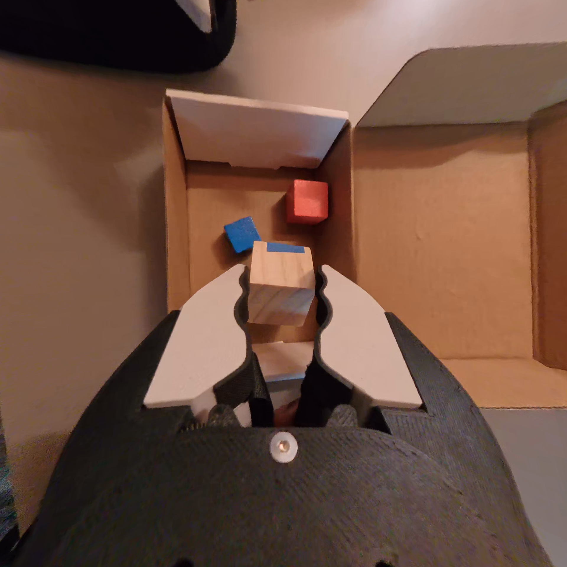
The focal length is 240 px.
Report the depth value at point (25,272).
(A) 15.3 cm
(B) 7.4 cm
A
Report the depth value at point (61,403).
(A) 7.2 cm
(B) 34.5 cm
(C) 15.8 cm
C
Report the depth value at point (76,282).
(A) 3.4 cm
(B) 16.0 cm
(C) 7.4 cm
B
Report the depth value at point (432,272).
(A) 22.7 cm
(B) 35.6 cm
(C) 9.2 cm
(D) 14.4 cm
D
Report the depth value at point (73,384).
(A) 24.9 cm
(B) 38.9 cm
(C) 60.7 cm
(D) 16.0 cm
D
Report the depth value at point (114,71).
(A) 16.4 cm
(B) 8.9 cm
A
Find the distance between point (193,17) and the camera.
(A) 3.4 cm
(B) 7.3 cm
B
